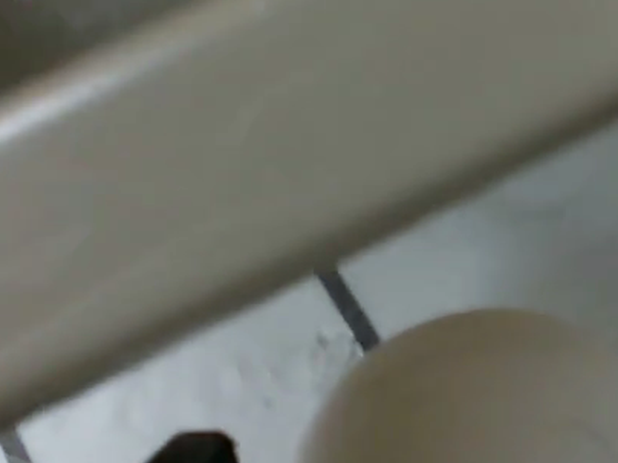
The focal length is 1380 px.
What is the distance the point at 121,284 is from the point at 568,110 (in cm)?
2.3

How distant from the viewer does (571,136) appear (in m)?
0.066

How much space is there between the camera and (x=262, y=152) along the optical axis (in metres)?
0.067

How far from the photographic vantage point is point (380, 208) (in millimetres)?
66

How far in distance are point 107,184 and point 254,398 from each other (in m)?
0.090

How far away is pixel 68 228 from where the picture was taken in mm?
69

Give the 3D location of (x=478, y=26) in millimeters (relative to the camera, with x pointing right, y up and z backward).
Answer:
(8, 10, -66)

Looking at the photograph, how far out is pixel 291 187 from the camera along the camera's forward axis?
2.62 inches

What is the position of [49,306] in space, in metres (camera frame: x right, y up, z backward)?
(-0.012, -0.003, -0.068)

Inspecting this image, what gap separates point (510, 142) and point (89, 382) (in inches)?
0.93

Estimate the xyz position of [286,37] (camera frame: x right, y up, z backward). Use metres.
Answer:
(-0.001, 0.009, -0.068)

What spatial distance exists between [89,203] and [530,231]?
9.0 cm

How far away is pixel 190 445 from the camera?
0.116m

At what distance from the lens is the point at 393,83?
66 mm

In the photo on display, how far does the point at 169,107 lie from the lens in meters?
0.069

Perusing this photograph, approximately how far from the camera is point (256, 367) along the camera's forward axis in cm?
15.6
